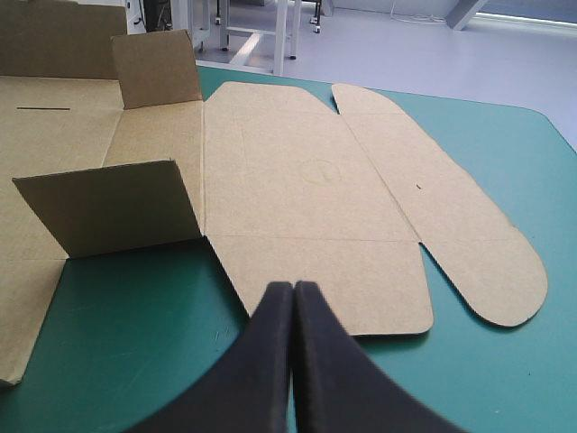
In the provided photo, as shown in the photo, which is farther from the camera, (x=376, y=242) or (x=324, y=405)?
(x=376, y=242)

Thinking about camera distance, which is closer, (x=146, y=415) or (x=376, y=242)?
(x=146, y=415)

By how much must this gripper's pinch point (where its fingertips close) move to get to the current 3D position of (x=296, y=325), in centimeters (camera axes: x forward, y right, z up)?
(-2.4, 0.1, 0.3)

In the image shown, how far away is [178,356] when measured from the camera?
26.7 cm

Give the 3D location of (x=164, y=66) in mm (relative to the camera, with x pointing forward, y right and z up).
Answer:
(508, -139, 147)

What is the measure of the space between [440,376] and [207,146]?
328 mm

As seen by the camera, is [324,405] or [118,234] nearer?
[324,405]

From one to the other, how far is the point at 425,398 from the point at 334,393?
220 millimetres

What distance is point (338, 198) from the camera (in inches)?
16.80

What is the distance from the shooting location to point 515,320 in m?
0.314

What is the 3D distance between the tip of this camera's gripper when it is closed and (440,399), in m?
0.183

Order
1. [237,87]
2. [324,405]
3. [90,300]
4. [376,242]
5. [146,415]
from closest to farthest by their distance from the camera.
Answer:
1. [324,405]
2. [146,415]
3. [90,300]
4. [376,242]
5. [237,87]

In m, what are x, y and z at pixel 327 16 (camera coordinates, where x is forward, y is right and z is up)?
(3.980, 0.357, 1.589)

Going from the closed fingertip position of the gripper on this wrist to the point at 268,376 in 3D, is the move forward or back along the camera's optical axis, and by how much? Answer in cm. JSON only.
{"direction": "back", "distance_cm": 4.7}

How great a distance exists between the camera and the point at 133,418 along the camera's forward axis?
23.5 cm

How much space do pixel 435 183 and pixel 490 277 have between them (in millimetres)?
137

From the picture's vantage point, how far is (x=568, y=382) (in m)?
0.276

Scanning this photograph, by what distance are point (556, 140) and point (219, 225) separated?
467mm

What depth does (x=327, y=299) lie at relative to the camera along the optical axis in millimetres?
314

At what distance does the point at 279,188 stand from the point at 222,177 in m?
0.059

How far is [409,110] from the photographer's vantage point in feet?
2.073

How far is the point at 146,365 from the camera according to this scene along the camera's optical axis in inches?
10.26

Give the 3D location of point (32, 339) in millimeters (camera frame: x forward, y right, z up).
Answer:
(268, -152, -86)

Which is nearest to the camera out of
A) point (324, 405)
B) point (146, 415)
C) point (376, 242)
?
point (324, 405)

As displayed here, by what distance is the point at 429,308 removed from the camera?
12.40 inches

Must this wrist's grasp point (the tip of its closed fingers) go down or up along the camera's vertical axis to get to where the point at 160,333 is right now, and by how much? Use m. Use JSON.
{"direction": "down", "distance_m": 0.054}

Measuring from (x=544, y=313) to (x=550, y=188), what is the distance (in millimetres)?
203
